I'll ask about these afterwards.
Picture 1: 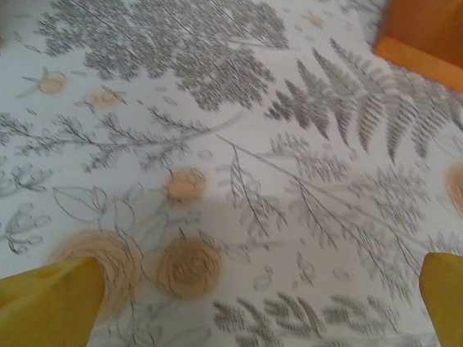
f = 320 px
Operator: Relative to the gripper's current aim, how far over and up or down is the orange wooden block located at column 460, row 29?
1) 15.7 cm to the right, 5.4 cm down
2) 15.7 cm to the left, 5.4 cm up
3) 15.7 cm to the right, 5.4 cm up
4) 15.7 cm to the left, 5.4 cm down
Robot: 3) 15.7 cm to the right, 5.4 cm up
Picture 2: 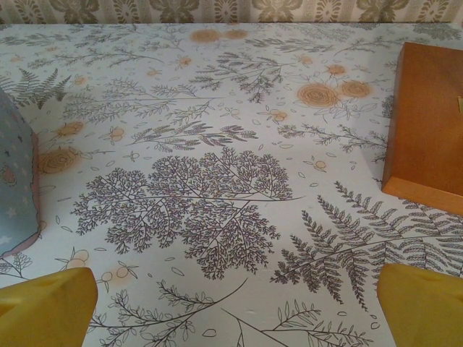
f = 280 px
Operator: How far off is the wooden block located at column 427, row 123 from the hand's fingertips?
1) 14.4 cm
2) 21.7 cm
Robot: 2) 21.7 cm
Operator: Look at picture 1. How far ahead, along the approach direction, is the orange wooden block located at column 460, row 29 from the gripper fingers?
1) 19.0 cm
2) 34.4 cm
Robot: 1) 19.0 cm
